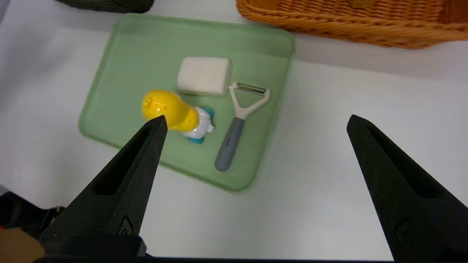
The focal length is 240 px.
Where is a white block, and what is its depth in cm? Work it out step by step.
Location: (203, 79)
Endpoints: (178, 74), (230, 77)
Size in pixels = sqrt((230 - 178)^2 + (77 - 74)^2) = 52 px
Real size ≈ 8.8 cm
Depth = focal length * real size / size in pixels = 240 * 8.8 / 52 = 40.6 cm
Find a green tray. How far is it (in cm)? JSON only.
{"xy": [153, 40], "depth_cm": 46.4}
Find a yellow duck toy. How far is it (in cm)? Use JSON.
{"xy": [187, 118], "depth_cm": 34.3}
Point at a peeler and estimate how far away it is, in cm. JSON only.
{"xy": [226, 152], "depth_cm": 35.3}
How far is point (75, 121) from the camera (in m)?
0.49
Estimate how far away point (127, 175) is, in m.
0.08
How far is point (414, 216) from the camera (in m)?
0.07
